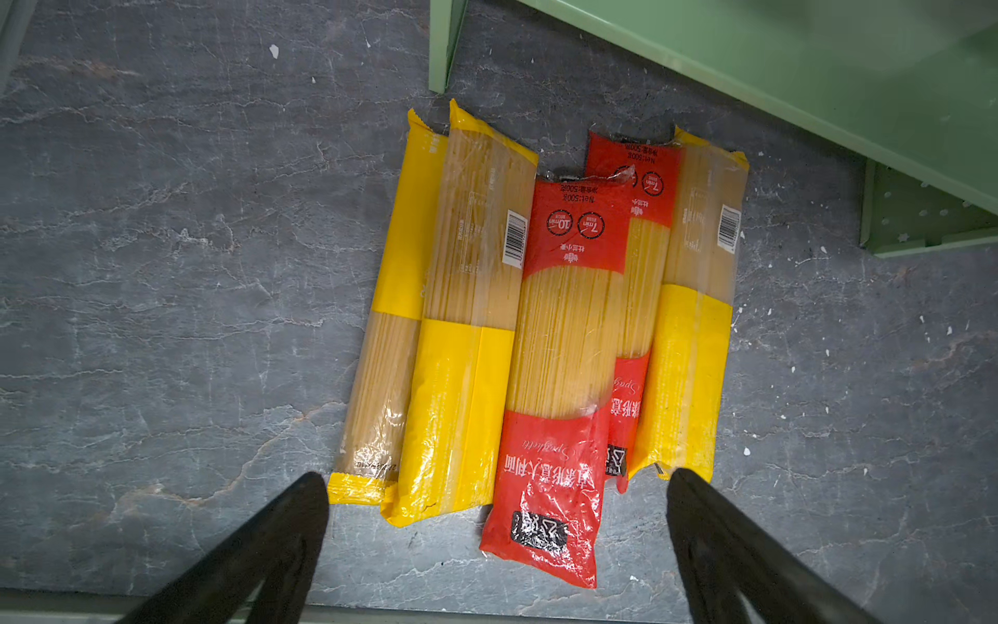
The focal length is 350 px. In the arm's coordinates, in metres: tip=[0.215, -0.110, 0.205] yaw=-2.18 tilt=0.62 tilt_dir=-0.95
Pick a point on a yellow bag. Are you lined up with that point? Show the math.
Yellow bag: at (677, 427)
Where the gripper would land, going straight down: (448, 405)
Offset right in the picture ≈ 0.186 m
Offset up in the picture ≈ -0.026 m
Picture right, in the arm's axes = (cos(yaw), sin(yaw)) = (cos(-2.18), sin(-2.18)) = (-0.572, -0.820)
Picture up, in the arm's axes = (-sin(yaw), cos(yaw)) = (0.820, -0.572)
Move = offset right × picture right + offset up × picture up = 0.186 × (-0.572, -0.820) + (-0.026) × (0.820, -0.572) = (-0.128, -0.138) m
Goal = tip + move = (0.215, -0.110) + (-0.128, -0.138) = (0.087, -0.248) m
Length of the move = √((-0.128)² + (-0.138)²) = 0.188 m
Lined up (within 0.02 m)? 0.188 ≥ 0.02, so no
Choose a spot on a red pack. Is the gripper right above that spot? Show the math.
Red pack: at (542, 527)
Where the gripper would land, going straight down: (448, 405)
Offset right in the picture ≈ 0.070 m
Offset up in the picture ≈ -0.086 m
Picture right, in the arm's axes = (cos(yaw), sin(yaw)) = (cos(-2.18), sin(-2.18)) = (-0.572, -0.820)
Picture up, in the arm's axes = (-sin(yaw), cos(yaw)) = (0.820, -0.572)
Move = offset right × picture right + offset up × picture up = 0.070 × (-0.572, -0.820) + (-0.086) × (0.820, -0.572) = (-0.111, -0.008) m
Goal = tip + move = (0.215, -0.110) + (-0.111, -0.008) = (0.104, -0.118) m
Length of the move = √((-0.111)² + (-0.008)²) = 0.111 m
Lined up (within 0.02 m)? 0.111 ≥ 0.02, so no
